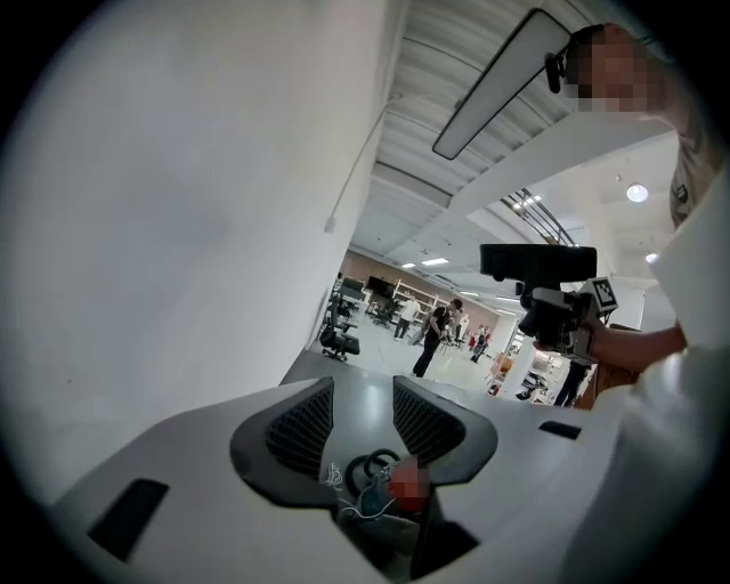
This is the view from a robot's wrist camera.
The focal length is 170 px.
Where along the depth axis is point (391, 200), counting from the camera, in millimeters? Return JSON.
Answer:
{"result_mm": 2739}
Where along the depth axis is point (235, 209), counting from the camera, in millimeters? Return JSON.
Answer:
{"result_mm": 271}
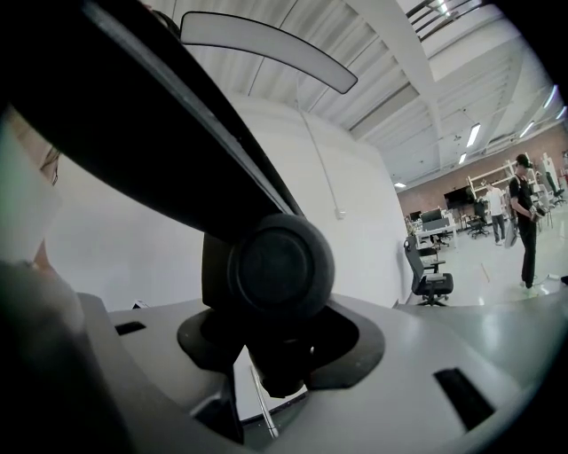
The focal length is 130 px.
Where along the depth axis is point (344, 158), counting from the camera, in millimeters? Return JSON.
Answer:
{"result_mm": 1373}
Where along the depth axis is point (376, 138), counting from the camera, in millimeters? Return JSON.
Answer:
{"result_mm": 1915}
